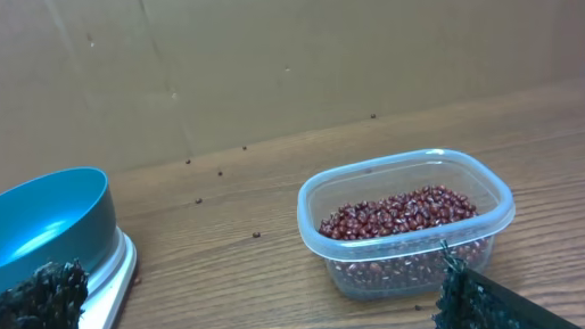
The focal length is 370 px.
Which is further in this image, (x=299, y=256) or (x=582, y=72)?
(x=582, y=72)

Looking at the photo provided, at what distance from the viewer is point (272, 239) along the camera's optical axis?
0.40 meters

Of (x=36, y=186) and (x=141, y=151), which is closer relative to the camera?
(x=36, y=186)

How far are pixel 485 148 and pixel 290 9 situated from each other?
0.33 metres

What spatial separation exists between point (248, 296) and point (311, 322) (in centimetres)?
6.5

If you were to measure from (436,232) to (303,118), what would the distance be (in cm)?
39.1

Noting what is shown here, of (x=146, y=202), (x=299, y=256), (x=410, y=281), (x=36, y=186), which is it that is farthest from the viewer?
(x=146, y=202)

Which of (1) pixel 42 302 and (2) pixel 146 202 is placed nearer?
(1) pixel 42 302

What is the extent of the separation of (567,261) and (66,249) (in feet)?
1.34

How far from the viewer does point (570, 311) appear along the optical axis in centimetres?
27.4

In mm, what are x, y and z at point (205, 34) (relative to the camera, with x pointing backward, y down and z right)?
(-552, -200, -134)

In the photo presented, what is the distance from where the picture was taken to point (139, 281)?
38.0 centimetres

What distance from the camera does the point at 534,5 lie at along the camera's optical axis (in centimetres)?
56.1

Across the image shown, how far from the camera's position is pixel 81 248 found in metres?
0.32

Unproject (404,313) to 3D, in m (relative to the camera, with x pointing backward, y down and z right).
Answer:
(-0.295, 0.115, 0.086)

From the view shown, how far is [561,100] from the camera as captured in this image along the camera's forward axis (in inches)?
21.62

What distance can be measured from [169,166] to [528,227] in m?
0.51

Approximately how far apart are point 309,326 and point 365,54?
424 mm

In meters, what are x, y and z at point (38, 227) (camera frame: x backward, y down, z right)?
(-0.407, 0.073, -0.294)

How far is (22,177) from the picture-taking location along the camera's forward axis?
64.0 centimetres

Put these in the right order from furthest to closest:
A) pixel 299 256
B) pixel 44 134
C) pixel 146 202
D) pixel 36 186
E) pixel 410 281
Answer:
pixel 44 134 > pixel 146 202 > pixel 36 186 > pixel 299 256 > pixel 410 281

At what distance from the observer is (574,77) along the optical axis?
0.61 meters

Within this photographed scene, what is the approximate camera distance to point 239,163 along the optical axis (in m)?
0.57
